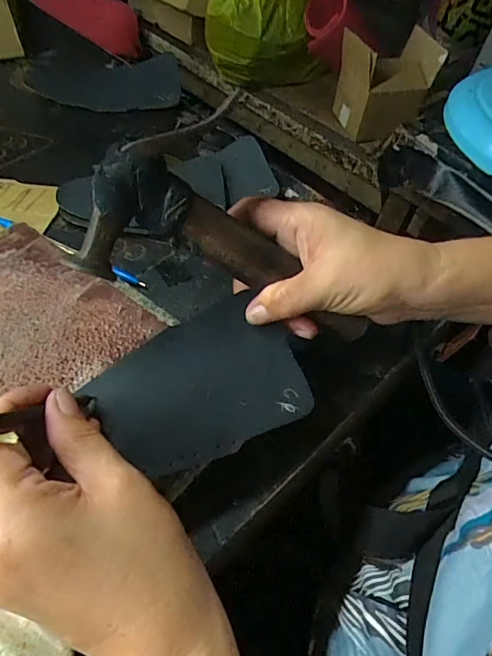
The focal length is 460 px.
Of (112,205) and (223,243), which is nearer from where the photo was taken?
(112,205)

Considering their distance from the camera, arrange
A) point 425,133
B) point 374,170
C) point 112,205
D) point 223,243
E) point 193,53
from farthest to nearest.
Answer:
1. point 193,53
2. point 374,170
3. point 425,133
4. point 223,243
5. point 112,205

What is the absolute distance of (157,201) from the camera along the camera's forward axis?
0.235 meters

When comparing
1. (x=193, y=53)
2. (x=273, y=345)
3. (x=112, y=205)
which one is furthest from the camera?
(x=193, y=53)

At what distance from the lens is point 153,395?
26.1 centimetres

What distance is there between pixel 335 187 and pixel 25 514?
993mm

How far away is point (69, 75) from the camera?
550mm

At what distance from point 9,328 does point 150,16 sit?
126.6 centimetres

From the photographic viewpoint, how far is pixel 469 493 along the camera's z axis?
29.7 cm

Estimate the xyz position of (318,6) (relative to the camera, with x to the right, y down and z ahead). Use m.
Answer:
(0.161, -0.716, 1.031)

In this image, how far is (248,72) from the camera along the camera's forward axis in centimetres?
105.8

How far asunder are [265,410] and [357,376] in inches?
3.42

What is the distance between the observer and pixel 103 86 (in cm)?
53.5

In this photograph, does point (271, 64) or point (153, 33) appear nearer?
point (271, 64)

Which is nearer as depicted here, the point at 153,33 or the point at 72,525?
the point at 72,525

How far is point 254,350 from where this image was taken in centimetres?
27.8

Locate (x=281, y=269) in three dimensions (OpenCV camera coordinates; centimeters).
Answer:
(2.1, -3.4, 27.1)

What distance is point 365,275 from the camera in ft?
0.834

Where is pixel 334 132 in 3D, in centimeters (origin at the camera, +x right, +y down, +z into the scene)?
(19.0, -41.9, 99.2)

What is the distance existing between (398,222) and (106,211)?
619mm

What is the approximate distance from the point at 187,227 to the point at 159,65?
1.396 feet

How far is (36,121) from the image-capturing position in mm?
487

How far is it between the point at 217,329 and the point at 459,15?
6.107 feet
